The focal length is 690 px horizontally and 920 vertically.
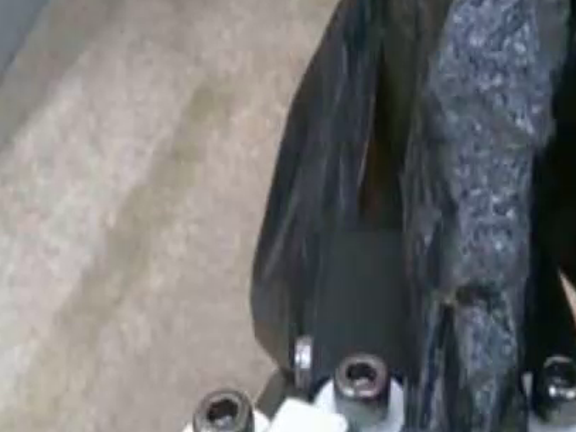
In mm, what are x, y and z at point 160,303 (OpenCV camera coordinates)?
(-99, 51, 558)

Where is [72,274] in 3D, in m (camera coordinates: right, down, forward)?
(-0.171, 0.035, 0.577)

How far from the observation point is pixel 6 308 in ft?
1.85

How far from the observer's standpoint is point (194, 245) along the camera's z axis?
0.59m

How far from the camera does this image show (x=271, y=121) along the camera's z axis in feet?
2.14

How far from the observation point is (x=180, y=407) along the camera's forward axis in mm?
512

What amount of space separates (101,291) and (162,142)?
12.7 cm

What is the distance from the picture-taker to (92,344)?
544 mm

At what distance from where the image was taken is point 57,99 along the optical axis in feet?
2.22

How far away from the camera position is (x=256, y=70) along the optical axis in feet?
2.26

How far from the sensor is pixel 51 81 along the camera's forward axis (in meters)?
0.69

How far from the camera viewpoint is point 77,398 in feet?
1.71

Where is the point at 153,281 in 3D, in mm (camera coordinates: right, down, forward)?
(-106, 39, 570)
